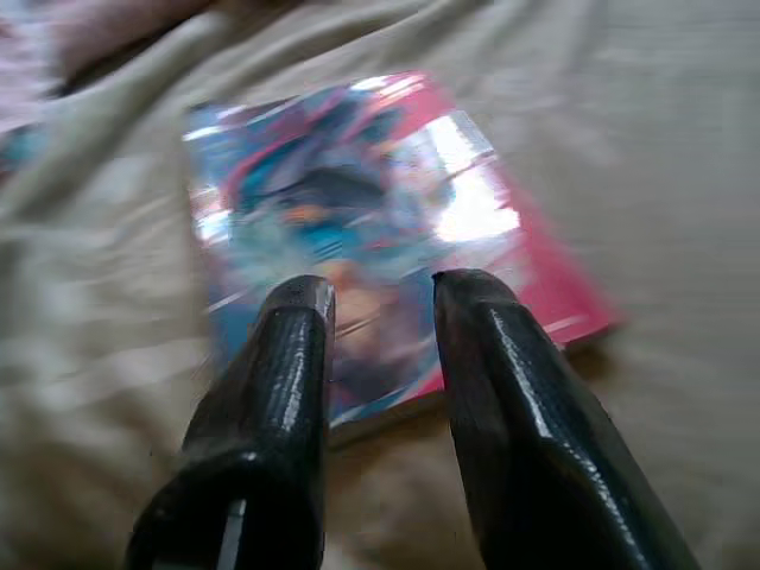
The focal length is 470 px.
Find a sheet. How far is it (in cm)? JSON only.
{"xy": [615, 106], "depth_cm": 26.9}
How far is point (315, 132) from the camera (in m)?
0.270
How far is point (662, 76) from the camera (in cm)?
28.1
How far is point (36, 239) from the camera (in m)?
0.242
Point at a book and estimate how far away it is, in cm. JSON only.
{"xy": [365, 184], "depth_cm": 24.5}
